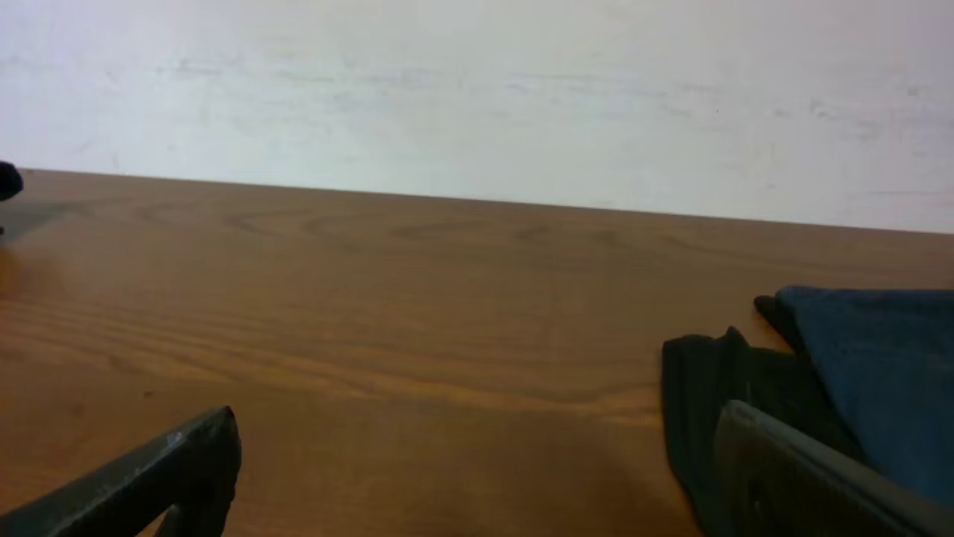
The Euclidean distance from the gripper fingertips to the blue cloth @ (875, 333) is 390 millimeters.
